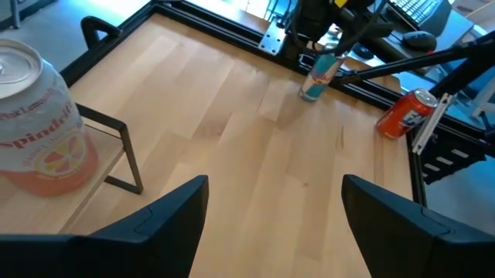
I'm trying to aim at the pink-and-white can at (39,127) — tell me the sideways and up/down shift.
14.1 centimeters to the left, 1.1 centimeters up.
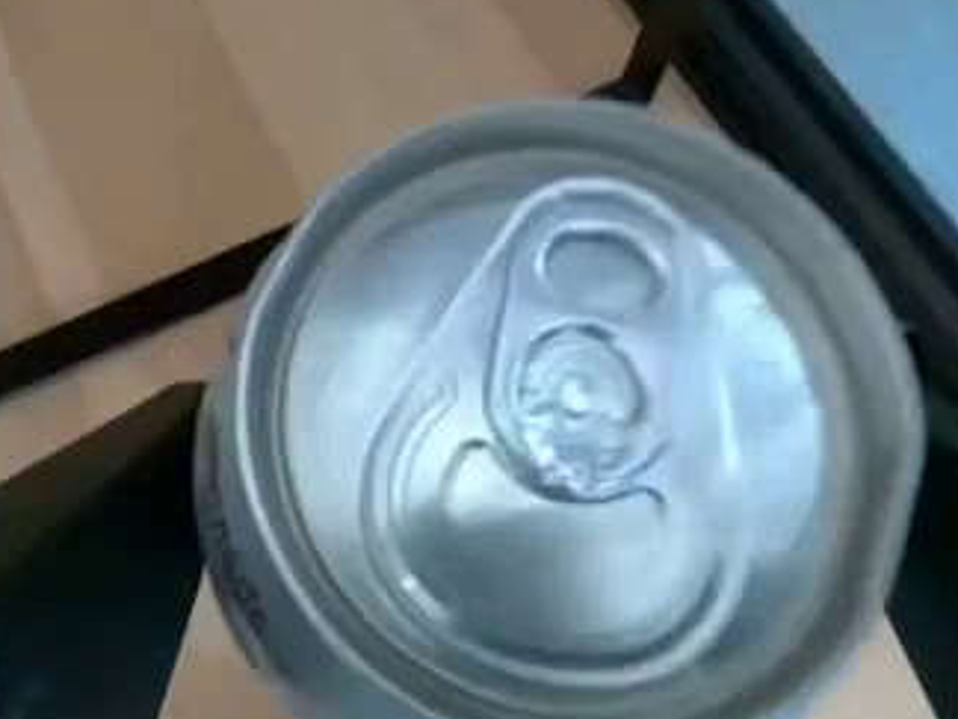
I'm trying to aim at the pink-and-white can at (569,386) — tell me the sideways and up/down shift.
0.1 centimeters to the right, 1.7 centimeters up.
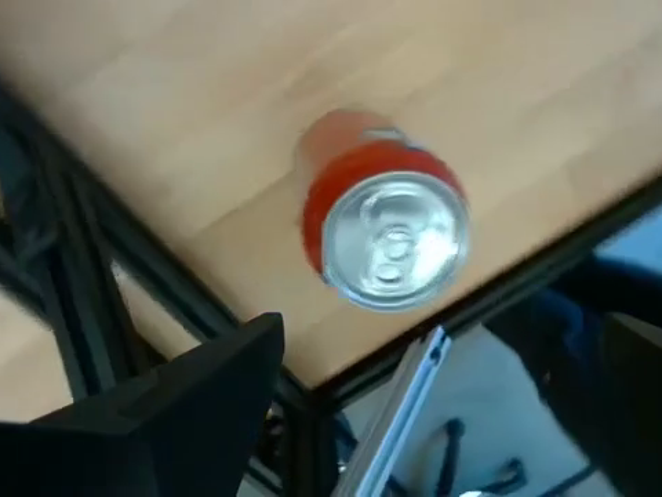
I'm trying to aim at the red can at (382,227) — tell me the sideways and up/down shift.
1.5 centimeters to the left, 1.0 centimeters up.
